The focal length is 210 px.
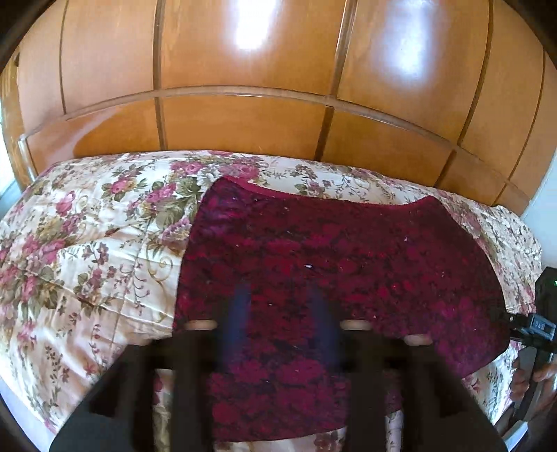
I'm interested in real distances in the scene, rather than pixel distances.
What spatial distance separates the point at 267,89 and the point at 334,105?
14.3 cm

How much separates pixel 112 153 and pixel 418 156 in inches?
32.85

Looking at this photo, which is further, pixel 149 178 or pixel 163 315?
pixel 149 178

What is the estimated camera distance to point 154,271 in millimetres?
223

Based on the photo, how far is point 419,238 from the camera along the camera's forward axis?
0.226 meters

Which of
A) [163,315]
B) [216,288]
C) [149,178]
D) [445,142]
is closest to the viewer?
[216,288]

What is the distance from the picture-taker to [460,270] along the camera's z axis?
19.5 cm

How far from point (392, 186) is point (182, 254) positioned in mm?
416

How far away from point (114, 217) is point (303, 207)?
28.5 cm

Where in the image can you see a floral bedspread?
[87,250]

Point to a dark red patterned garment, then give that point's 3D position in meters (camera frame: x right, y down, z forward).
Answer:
(334, 264), at (0.052, 0.030, 0.192)

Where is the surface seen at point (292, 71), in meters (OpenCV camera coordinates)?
(0.028, -0.317, 0.337)

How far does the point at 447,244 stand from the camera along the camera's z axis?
0.225 m

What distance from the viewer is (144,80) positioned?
322 millimetres

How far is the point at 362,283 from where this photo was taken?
0.180 metres

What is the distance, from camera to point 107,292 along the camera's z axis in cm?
18.9

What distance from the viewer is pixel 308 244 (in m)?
0.202

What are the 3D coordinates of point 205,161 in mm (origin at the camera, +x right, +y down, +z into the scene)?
(-136, -132, 372)

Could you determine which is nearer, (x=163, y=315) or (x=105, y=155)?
(x=163, y=315)
